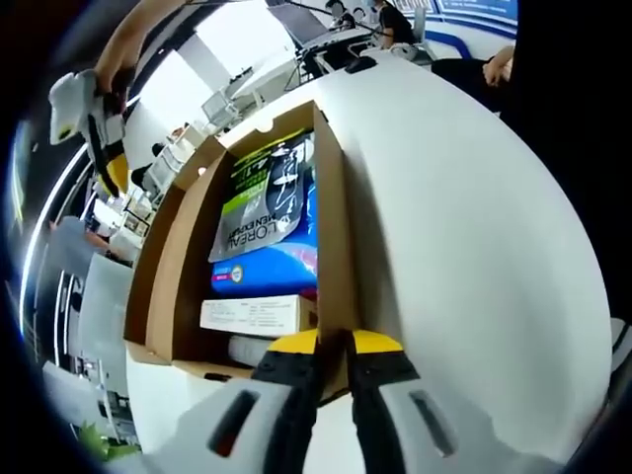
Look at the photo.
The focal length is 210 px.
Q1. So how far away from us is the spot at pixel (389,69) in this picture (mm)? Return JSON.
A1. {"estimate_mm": 381}

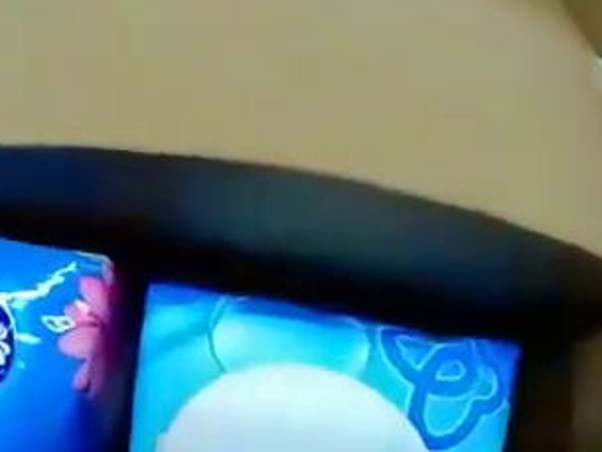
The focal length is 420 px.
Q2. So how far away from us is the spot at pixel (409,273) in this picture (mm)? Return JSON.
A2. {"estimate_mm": 90}

